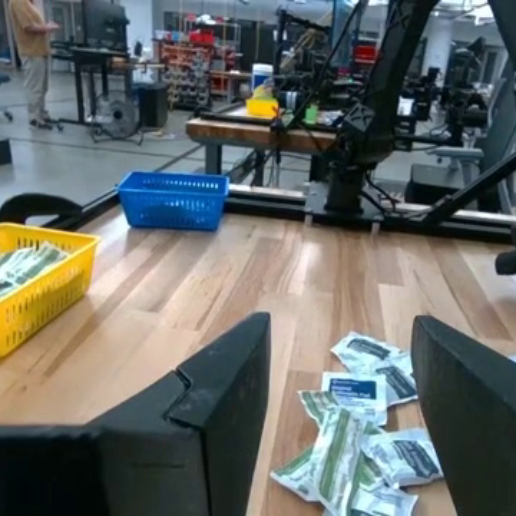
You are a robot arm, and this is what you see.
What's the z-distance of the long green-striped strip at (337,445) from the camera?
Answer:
Around 31.2 centimeters
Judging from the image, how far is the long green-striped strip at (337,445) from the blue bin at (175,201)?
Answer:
Around 45.5 centimeters
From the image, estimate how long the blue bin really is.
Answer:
Around 14.1 centimeters
